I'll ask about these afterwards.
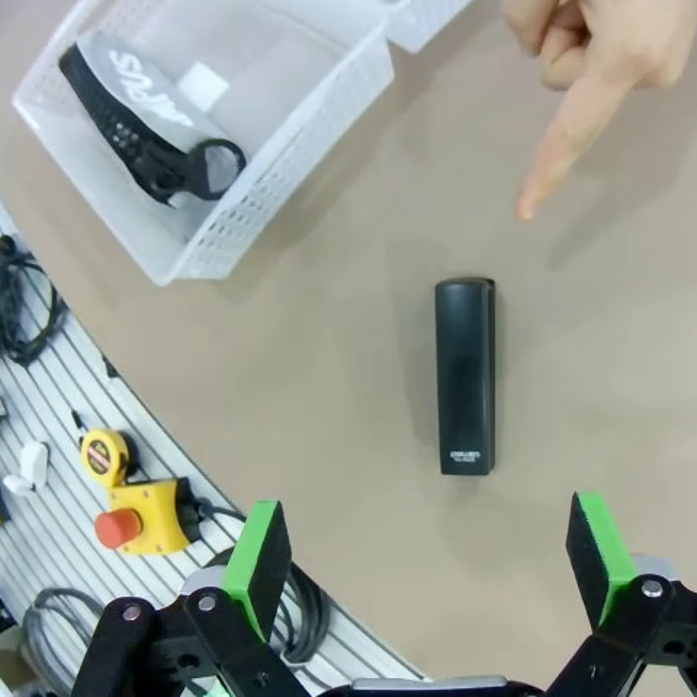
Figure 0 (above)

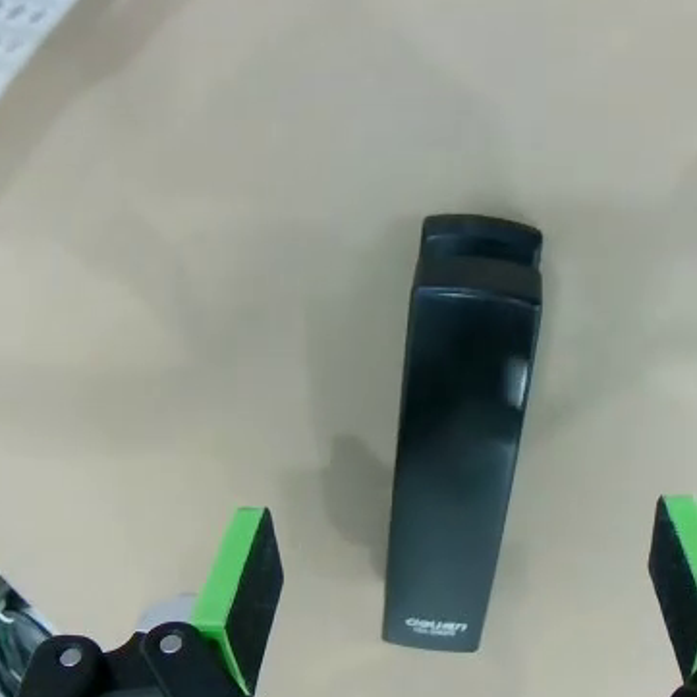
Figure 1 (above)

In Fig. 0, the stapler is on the right.
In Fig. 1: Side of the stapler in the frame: right.
